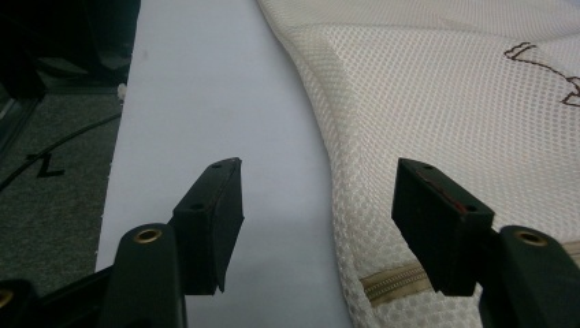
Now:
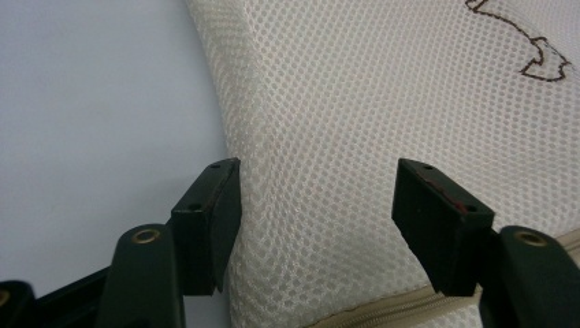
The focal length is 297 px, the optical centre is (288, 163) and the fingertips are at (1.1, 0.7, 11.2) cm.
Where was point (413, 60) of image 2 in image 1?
[467, 92]
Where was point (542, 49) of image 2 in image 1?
[578, 85]
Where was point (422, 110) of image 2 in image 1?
[477, 128]
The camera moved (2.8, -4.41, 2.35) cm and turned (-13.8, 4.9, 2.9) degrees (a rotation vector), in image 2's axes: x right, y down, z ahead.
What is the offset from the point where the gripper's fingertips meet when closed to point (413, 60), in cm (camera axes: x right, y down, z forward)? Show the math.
Match in image 1: (467, 92)
Lens distortion: small
Without the rotation = (467, 92) rotated by (13.8, -4.9, -2.9) degrees = (443, 7)
Parallax in y = 7 - 60 = -53 px
Pixels from centre = 7 - 163 = -156 px
Depth = (focal length * move down - pixels from centre * move ahead) / parallax = (297 * (-4.41) - (-156) * 2.35) / (-53) = (-1309.77 - (-366.6)) / (-53) = -943.17 / (-53) = 17.8 cm
Right of the camera = (x - centre x) * depth / focal length = (413 - 288) * 17.8 / 297 = 7.5 cm
Down from the camera = (y - centre y) * depth / focal length = (60 - 163) * 17.8 / 297 = -6.2 cm
Offset = (right, down, depth) - fingertips = (7.5, -6.2, 17.8) - (1.1, 0.7, 11.2) = (6.4, -6.9, 6.6) cm
Between the fingers? no
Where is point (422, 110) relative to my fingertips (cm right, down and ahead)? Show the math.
Match in image 1: (477, 128)
Lens distortion: small
Without the rotation = (477, 128) rotated by (13.8, -4.9, -2.9) degrees = (450, 46)
Parallax in y = 46 - 110 = -64 px
Pixels from centre = 46 - 163 = -117 px
Depth = (focal length * move down - pixels from centre * move ahead) / parallax = (297 * (-4.41) - (-117) * 2.35) / (-64) = (-1309.77 - (-274.95)) / (-64) = -1034.82 / (-64) = 16.2 cm
Right of the camera = (x - centre x) * depth / focal length = (422 - 288) * 16.2 / 297 = 7.3 cm
Down from the camera = (y - centre y) * depth / focal length = (110 - 163) * 16.2 / 297 = -2.9 cm
Offset = (right, down, depth) - fingertips = (7.3, -2.9, 16.2) - (1.1, 0.7, 11.2) = (6.2, -3.6, 5.0) cm
Between the fingers? no
